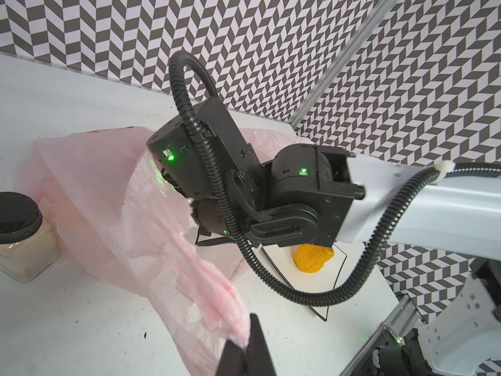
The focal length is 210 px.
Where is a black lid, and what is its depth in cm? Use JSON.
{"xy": [4, 216], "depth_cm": 18.1}
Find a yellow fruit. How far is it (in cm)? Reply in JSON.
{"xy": [311, 256], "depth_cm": 45.3}
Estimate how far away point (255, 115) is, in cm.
79.3
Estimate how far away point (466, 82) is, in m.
0.53
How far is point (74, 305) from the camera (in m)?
0.26
